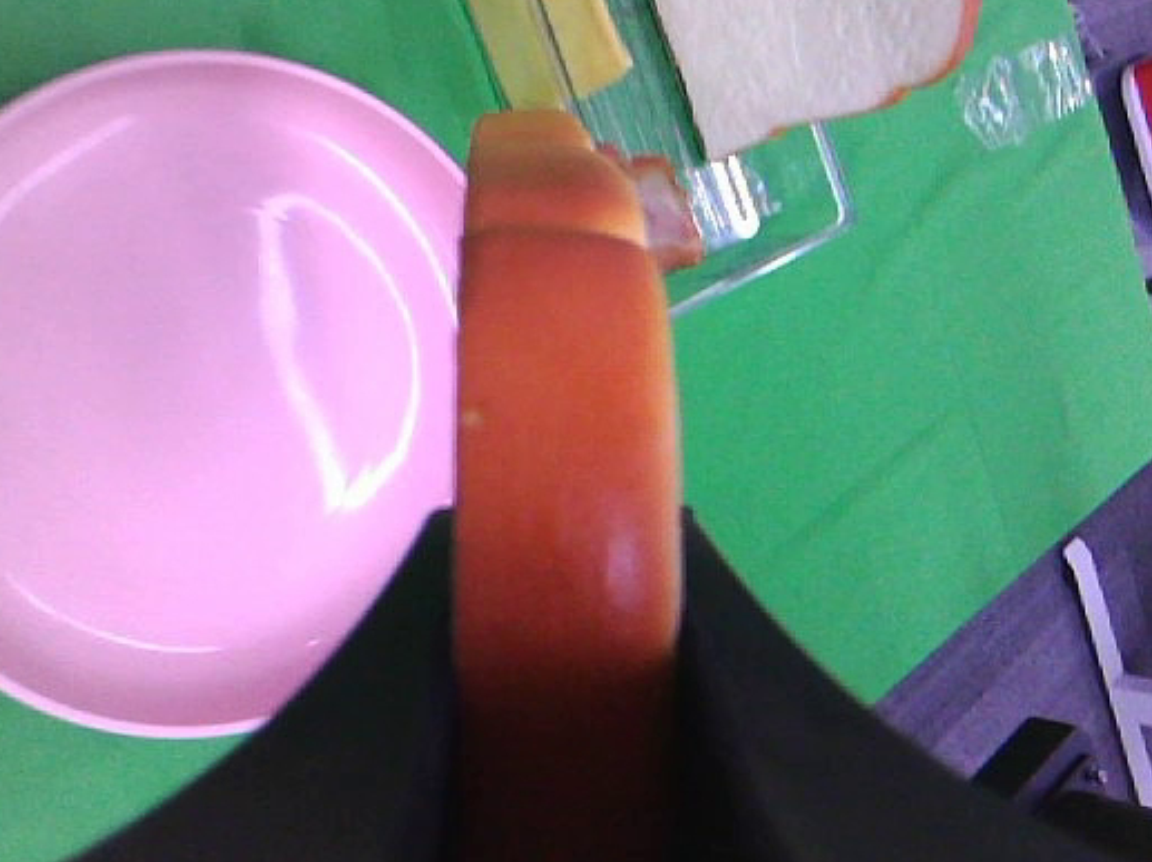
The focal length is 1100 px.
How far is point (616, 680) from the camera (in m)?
0.083
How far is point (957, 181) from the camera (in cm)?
61.7
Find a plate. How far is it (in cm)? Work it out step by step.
Position in the image: (130, 390)
Edge pixels: (134, 733), (161, 54)
Size in pixels = sqrt((161 - 134)**2 + (733 - 54)**2) = 680 px
Real size ~ 19.4 cm
Depth = focal length * real size / size in pixels = 1100 * 19.4 / 680 = 31.4 cm
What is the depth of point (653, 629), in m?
0.084
